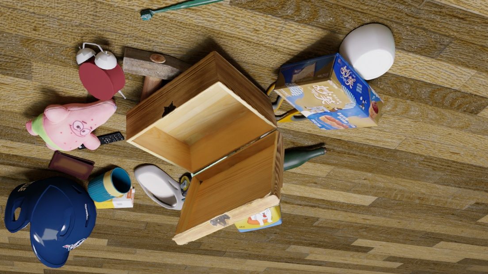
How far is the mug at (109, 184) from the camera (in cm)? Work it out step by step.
Opposite edges: (89, 195), (129, 176)
Real size parallel to the image plane ≈ 13.7 cm
Size in the image = sqrt((129 - 89)^2 + (195 - 176)^2) = 44 px
Focal length ≈ 410 px
Distance = focal length * real size / size in the image = 410 * 13.7 / 44 = 127.7 cm
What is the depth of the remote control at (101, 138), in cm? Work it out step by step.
Opposite edges: (77, 147), (123, 136)
Real size parallel to the image plane ≈ 13.0 cm
Size in the image = sqrt((123 - 77)^2 + (147 - 136)^2) = 47 px
Distance = focal length * real size / size in the image = 410 * 13.0 / 47 = 113.4 cm
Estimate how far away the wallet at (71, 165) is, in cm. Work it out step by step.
Opposite edges: (51, 158), (91, 171)
Real size parallel to the image plane ≈ 12.6 cm
Size in the image = sqrt((91 - 51)^2 + (171 - 158)^2) = 42 px
Distance = focal length * real size / size in the image = 410 * 12.6 / 42 = 123.0 cm
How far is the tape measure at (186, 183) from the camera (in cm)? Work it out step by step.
Opposite edges: (189, 173), (182, 195)
Real size parallel to the image plane ≈ 7.4 cm
Size in the image = sqrt((189 - 182)^2 + (195 - 173)^2) = 23 px
Distance = focal length * real size / size in the image = 410 * 7.4 / 23 = 131.9 cm
